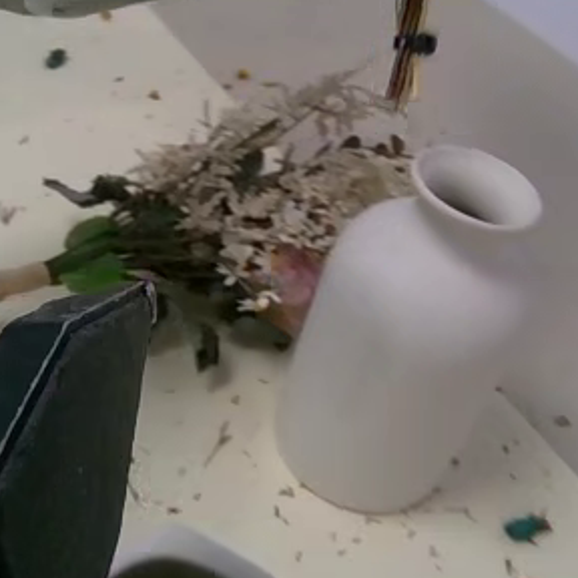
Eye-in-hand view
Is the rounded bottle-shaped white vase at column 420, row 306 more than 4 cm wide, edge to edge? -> yes
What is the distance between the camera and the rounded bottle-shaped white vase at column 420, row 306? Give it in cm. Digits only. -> 26.0
